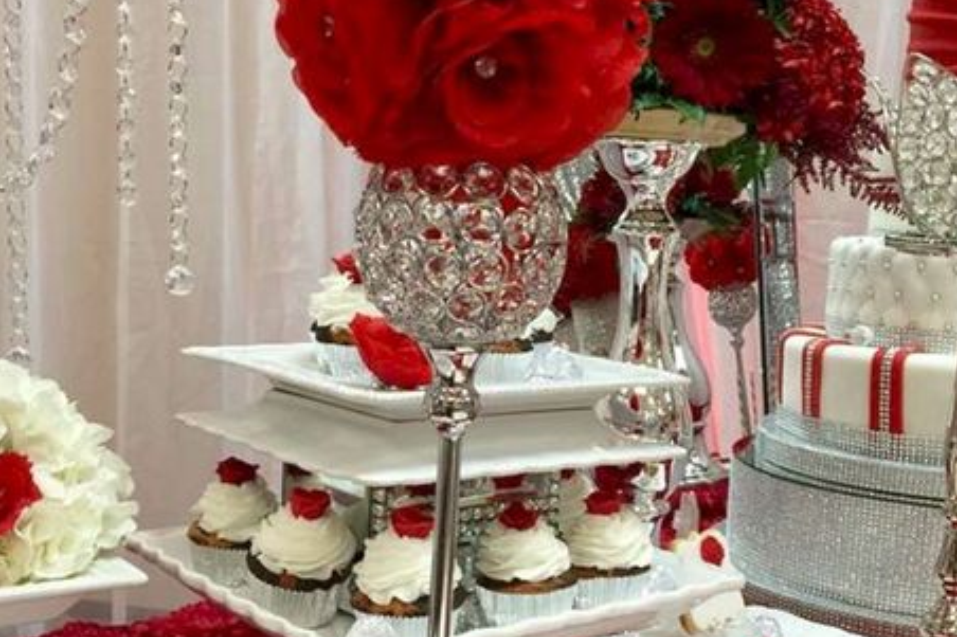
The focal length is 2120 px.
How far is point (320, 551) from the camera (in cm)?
124.6
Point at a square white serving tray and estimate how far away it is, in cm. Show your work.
Pixel: (411, 401)
Endpoints: (183, 350), (682, 384)
Span in pixels = sqrt((682 - 183)^2 + (384 - 350)^2) = 500 px
True span: about 31.0 cm
Distance from the camera = focal length * true span / span in pixels = 2120 * 31.0 / 500 = 131.4 cm
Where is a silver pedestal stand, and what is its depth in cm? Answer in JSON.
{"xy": [456, 312], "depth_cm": 102.3}
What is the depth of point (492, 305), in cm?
102.3
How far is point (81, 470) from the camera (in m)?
1.26
